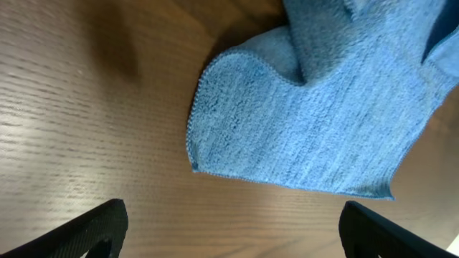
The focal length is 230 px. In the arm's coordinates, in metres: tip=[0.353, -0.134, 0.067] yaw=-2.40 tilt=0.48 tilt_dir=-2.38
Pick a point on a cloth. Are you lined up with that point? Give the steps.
Cloth: pixel (319, 97)
Where the gripper would land: (177, 134)
Offset right in the picture ~ 0.123 m
Offset up in the picture ~ 0.011 m
Picture right, in the arm's axes = (cos(yaw), sin(yaw)) = (cos(-2.40), sin(-2.40)) = (-0.737, -0.675)
Picture up, in the arm's axes = (-sin(yaw), cos(yaw)) = (0.675, -0.737)
Move = offset right * picture right + offset up * picture up = 0.123 * (-0.737, -0.675) + 0.011 * (0.675, -0.737) = (-0.083, -0.091) m
New position = tip + move = (0.353, -0.134) + (-0.083, -0.091) = (0.270, -0.225) m
Length of the move = sqrt((-0.083)**2 + (-0.091)**2) = 0.123 m
Lined up (within 0.02 m)? 0.123 >= 0.02, so no
